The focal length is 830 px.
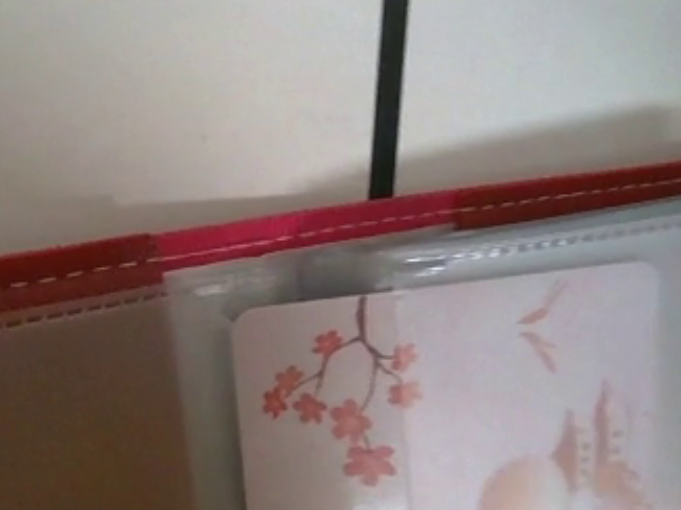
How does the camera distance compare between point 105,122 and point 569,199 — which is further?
point 569,199

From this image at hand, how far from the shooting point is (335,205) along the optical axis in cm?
10.4

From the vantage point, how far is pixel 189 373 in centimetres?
9.4

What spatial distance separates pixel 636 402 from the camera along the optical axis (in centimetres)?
11.9

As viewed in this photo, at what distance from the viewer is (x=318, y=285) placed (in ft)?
0.327

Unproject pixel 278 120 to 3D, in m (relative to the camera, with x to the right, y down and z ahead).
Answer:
(-0.008, -0.016, 0.102)

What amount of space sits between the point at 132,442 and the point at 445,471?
0.039 metres

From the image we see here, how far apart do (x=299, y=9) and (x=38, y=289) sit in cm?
4.6

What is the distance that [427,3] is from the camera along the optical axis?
4.32 inches

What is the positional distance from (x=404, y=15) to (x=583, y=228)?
0.037 metres

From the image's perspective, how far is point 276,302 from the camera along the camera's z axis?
98 millimetres

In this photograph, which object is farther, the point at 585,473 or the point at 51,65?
the point at 585,473

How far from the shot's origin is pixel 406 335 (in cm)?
10.1

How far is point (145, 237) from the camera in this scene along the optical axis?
9.3 cm

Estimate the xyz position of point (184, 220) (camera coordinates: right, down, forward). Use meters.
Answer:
(-0.019, -0.004, 0.098)

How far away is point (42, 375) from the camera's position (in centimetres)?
8.6

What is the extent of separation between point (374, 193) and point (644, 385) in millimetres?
47

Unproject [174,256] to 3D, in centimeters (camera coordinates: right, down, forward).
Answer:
(-1.9, 0.0, 9.3)

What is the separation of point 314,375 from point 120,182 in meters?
0.032

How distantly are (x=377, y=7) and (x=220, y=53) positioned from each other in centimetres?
2.2

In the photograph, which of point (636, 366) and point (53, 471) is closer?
point (53, 471)
